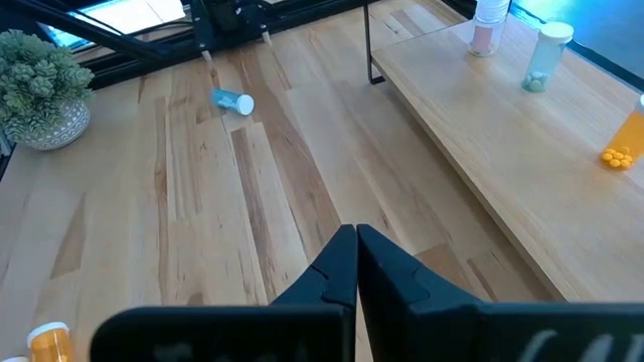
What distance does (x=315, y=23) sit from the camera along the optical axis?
58.1 cm

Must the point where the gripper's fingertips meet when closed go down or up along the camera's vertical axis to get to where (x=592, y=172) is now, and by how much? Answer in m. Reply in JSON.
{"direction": "up", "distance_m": 0.026}

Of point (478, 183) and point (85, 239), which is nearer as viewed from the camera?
point (478, 183)

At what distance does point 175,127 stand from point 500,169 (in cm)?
41.2

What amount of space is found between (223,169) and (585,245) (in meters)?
0.358

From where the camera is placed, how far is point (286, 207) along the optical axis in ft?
1.140

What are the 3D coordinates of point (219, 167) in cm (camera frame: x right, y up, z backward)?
(-13.2, 1.7, -39.8)

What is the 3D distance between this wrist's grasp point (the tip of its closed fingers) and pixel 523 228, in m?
0.199

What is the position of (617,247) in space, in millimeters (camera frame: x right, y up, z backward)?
(208, -48, -231)

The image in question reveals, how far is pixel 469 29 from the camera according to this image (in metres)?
0.422

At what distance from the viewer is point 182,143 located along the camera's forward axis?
0.435m

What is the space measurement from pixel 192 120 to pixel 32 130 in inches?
7.45

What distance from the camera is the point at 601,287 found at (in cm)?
21.7

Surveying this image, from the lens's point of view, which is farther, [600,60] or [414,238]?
[600,60]

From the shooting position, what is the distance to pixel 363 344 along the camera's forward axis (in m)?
0.256

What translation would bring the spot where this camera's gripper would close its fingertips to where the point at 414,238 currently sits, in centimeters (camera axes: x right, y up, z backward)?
(7.0, -3.6, -19.8)

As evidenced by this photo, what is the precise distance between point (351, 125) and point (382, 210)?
0.433ft

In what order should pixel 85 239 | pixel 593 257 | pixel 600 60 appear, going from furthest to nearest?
pixel 600 60
pixel 85 239
pixel 593 257

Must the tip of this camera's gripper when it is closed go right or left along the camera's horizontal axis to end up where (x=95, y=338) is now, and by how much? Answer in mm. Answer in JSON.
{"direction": "left", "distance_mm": 36}

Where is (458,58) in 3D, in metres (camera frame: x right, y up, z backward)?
(0.156, 0.147, -0.387)

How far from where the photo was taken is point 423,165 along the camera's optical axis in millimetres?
358

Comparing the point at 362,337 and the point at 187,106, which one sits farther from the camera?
the point at 187,106

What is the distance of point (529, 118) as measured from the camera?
316 mm

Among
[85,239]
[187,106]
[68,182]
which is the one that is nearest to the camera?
[85,239]

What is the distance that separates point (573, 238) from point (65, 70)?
0.567 m

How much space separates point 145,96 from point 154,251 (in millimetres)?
301

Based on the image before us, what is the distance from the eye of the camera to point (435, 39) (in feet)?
1.378
